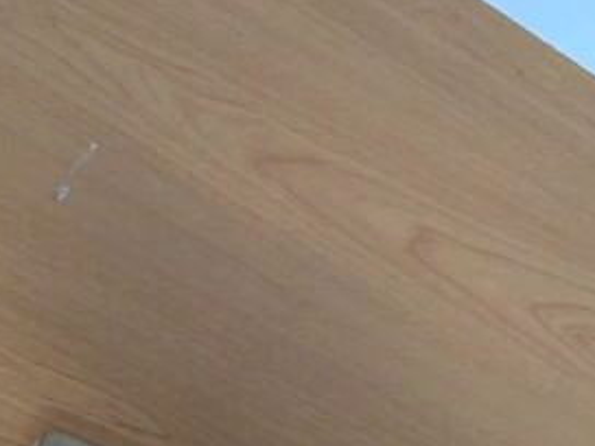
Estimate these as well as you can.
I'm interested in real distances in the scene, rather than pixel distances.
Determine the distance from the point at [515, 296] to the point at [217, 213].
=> about 7.9 in
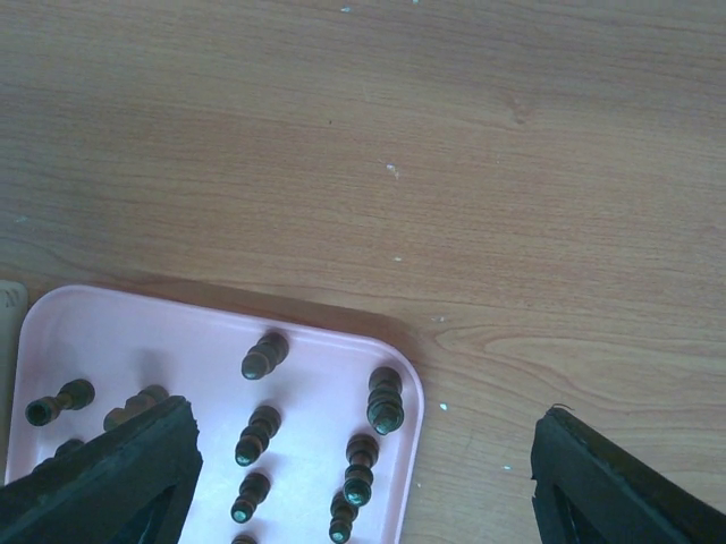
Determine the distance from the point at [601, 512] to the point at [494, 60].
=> about 8.4 in
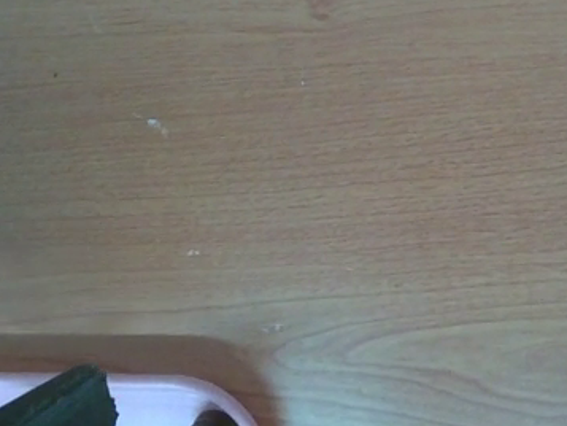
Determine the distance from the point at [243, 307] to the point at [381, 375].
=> about 2.1 in
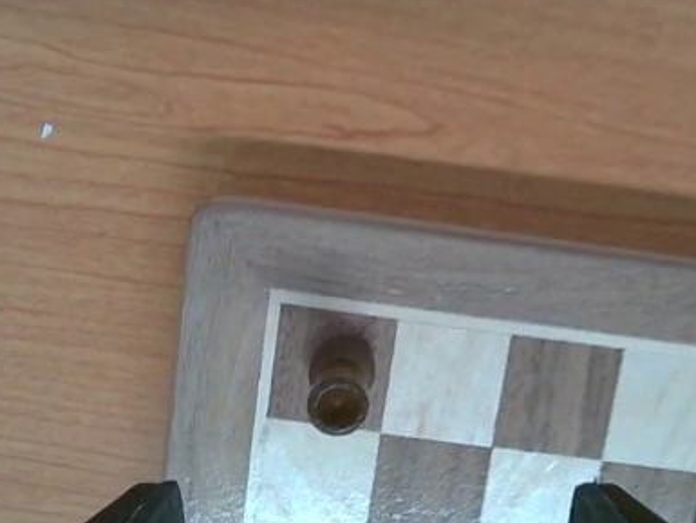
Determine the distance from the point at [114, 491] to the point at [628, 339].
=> about 6.1 in
